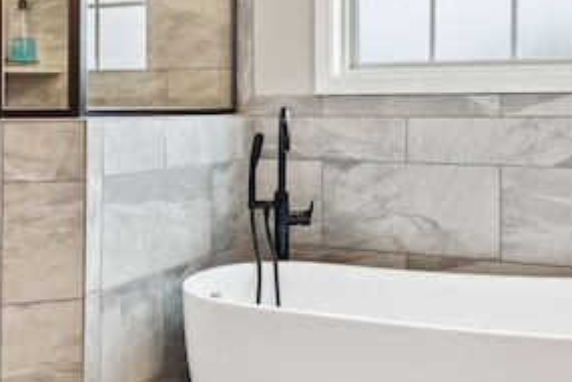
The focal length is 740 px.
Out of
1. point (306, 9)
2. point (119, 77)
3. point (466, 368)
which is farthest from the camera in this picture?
point (306, 9)

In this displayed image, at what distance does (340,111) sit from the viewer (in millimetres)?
2592

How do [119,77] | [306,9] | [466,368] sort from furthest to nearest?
1. [306,9]
2. [119,77]
3. [466,368]

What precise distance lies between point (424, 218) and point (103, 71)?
3.76 ft

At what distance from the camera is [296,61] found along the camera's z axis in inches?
104

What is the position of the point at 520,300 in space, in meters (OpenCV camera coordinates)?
(0.68, 0.31, 2.24)

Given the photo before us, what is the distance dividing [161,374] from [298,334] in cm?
66

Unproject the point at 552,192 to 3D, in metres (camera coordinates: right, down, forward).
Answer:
(0.82, 0.00, 2.35)

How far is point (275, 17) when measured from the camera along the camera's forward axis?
8.68 ft

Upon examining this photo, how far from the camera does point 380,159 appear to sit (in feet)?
8.35

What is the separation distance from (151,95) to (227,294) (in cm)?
67

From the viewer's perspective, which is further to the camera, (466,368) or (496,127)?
(496,127)

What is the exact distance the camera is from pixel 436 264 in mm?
2506

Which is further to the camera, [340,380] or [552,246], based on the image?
[552,246]

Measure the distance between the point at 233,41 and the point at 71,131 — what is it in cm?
102

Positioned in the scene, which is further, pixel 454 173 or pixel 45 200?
pixel 454 173

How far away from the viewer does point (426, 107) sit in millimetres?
2471

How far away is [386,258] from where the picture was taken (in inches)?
101

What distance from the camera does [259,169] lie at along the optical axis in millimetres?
2718

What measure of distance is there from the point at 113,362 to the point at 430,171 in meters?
1.17

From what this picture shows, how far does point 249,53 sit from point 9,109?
42.1 inches

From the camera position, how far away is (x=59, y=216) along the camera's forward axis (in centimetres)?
186

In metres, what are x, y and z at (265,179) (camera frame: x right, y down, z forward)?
(-0.08, -0.04, 2.71)
